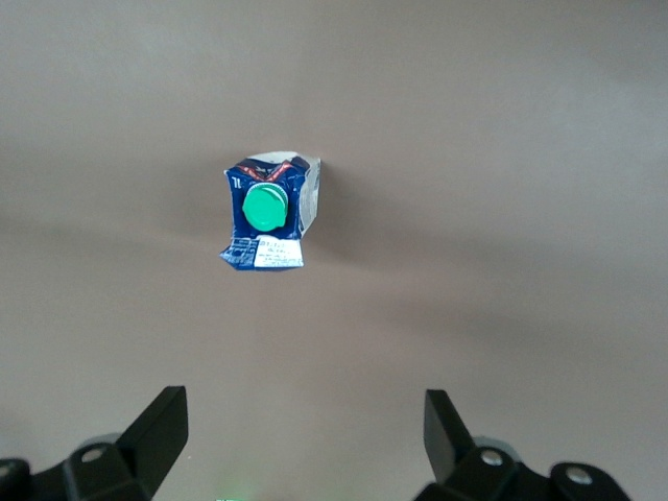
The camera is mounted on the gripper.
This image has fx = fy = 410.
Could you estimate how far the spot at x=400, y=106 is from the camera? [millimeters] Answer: I'd estimate 457 millimeters.
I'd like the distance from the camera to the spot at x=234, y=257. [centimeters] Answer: That's 30.7 centimeters.
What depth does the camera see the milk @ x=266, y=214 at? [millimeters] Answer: 298 millimeters.
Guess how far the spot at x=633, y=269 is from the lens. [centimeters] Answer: Roughly 51.3 centimeters from the viewpoint.
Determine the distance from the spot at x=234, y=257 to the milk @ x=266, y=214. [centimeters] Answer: About 4.2 centimeters apart.
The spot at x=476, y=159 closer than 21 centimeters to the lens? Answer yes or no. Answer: no
